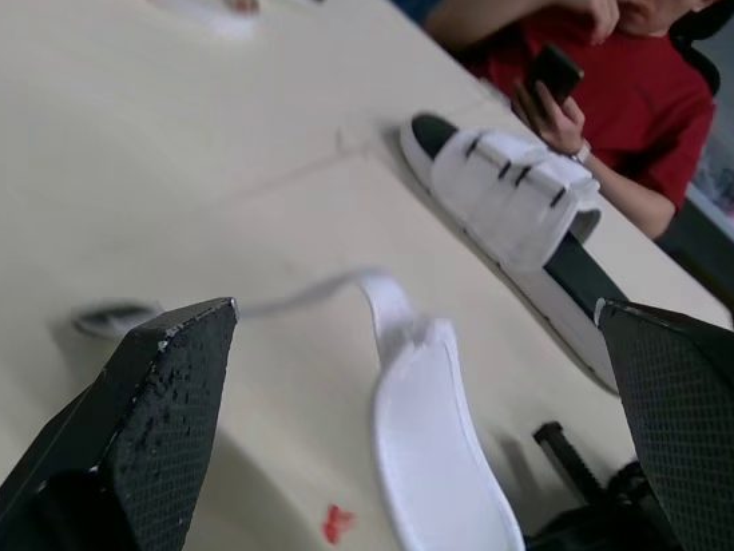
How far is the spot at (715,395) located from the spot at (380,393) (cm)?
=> The spot at (380,393) lies at a distance from the spot at (715,395) of about 7.9 cm.
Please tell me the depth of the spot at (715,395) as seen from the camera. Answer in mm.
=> The distance between the lens and the spot at (715,395) is 68 mm.
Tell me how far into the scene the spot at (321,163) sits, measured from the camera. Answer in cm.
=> From where the picture was taken, the spot at (321,163) is about 34.0 cm away.
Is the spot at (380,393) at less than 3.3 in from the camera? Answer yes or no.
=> no
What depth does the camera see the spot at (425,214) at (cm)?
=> The camera sees the spot at (425,214) at a depth of 37.3 cm.
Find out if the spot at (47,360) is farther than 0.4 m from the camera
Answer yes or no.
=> no
